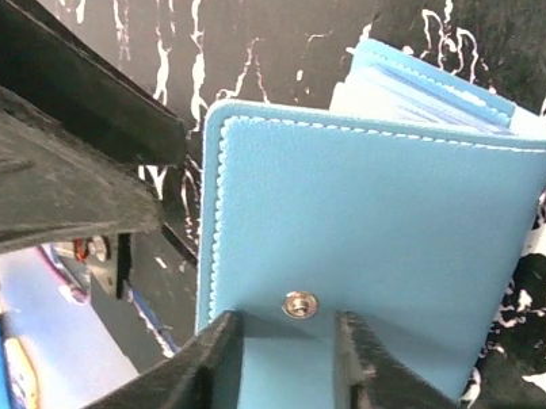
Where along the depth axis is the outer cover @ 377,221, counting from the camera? The camera sees the outer cover @ 377,221 at a depth of 13.9 cm.
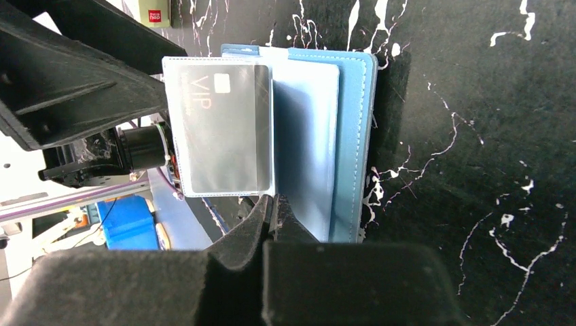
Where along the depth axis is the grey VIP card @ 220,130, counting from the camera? The camera sees the grey VIP card @ 220,130 at a depth of 14.4 cm.
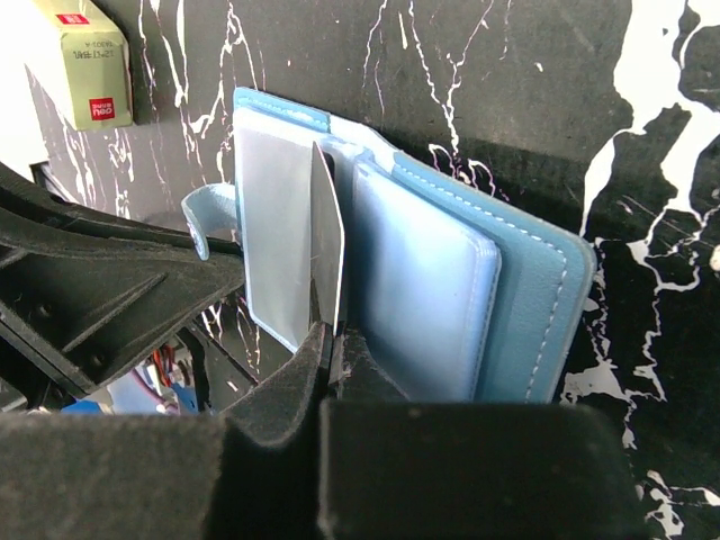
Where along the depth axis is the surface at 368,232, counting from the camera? The camera sees the surface at 368,232 at a depth of 13.2 cm.
